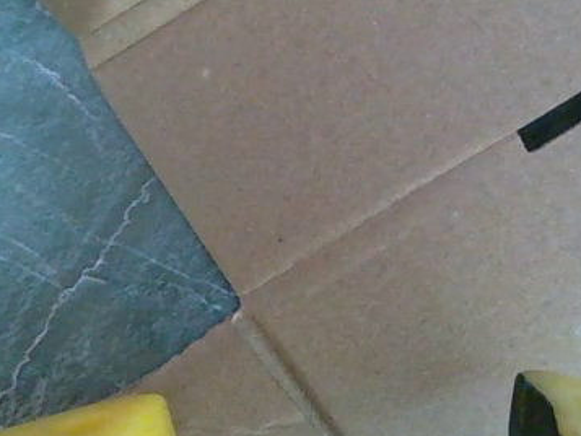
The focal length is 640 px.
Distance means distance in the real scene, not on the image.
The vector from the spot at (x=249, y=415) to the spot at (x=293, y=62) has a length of 5.6 centimetres.
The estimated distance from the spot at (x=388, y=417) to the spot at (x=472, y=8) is 6.9 centimetres.
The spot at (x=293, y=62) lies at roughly 9.7 centimetres from the camera.
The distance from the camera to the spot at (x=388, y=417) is 11.0 centimetres.
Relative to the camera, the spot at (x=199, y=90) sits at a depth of 9.5 centimetres.
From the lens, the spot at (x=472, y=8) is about 9.9 centimetres away.
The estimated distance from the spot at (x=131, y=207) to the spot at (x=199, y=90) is 2.0 centimetres.
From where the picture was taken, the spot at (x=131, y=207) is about 9.6 centimetres away.
